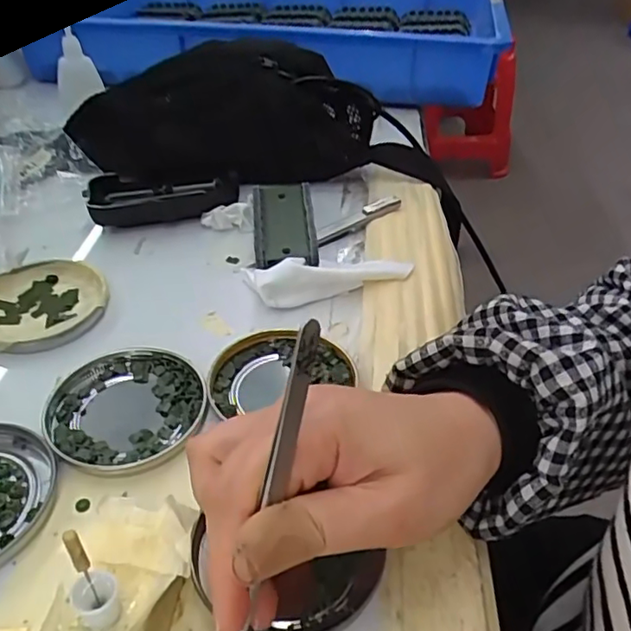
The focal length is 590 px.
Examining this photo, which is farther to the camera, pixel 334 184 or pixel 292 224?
pixel 334 184

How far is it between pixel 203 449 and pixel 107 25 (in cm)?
54.1

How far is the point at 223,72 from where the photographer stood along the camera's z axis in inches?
18.83

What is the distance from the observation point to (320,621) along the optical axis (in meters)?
0.228

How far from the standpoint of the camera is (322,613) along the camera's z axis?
230 millimetres

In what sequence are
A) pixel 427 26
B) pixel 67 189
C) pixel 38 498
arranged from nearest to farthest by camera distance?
1. pixel 38 498
2. pixel 67 189
3. pixel 427 26

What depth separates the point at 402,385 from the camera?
0.284 m

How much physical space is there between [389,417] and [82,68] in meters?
0.500

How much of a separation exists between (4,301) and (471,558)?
0.316 m

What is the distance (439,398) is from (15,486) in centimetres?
19.7

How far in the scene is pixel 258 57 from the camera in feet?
1.511

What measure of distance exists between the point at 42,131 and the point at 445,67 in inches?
15.26

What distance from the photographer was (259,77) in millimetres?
464

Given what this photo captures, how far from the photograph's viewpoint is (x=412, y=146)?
50.1 centimetres

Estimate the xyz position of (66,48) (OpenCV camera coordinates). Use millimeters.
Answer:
(-230, -247, 542)

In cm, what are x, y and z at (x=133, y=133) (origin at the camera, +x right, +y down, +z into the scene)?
(-14.6, -14.6, 46.8)

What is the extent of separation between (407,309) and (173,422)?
0.158 metres

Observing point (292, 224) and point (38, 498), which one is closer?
point (38, 498)

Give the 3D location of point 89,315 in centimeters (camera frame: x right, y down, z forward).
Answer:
(-13.7, 0.0, 35.4)

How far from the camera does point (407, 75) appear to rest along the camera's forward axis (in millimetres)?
594

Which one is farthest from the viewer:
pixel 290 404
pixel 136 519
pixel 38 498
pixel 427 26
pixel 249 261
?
pixel 427 26

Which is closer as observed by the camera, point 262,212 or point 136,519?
point 136,519

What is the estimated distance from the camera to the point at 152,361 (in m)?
0.330
